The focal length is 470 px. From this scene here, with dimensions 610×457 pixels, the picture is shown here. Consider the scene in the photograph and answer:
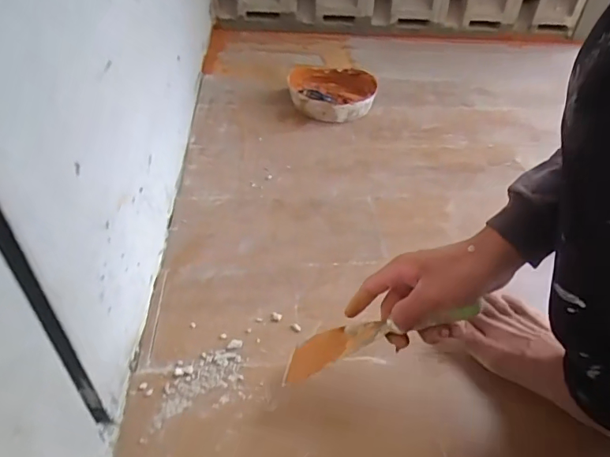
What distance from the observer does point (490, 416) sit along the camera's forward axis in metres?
0.50

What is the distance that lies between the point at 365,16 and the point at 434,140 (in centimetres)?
54.6

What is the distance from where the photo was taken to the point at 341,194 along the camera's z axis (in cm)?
77.3

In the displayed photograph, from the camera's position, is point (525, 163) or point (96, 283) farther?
point (525, 163)

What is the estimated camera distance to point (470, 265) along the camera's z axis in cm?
38.9

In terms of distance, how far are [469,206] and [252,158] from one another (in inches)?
14.93

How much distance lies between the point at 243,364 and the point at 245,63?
0.83 m

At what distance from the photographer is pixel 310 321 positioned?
576 millimetres

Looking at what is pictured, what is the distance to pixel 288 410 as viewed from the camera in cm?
49.5

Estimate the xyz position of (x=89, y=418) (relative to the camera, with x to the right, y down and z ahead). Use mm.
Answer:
(-186, 165, 421)

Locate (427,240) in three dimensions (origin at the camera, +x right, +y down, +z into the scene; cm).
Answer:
(18.2, 1.8, 69.0)

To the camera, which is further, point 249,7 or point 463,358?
point 249,7

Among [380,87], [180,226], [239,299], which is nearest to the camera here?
[239,299]

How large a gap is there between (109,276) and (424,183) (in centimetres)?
53.6

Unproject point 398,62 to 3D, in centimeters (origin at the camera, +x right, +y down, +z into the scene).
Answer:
(25.0, -44.5, 124.6)

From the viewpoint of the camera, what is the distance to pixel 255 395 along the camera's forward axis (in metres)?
0.51

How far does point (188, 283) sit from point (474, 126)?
0.68 m

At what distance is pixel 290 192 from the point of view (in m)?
0.77

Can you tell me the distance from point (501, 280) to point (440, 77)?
0.84m

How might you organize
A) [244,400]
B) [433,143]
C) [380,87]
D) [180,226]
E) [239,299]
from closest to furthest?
[244,400], [239,299], [180,226], [433,143], [380,87]

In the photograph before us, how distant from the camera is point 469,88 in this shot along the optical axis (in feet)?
3.53

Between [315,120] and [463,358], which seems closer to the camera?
[463,358]

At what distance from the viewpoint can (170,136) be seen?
2.409ft
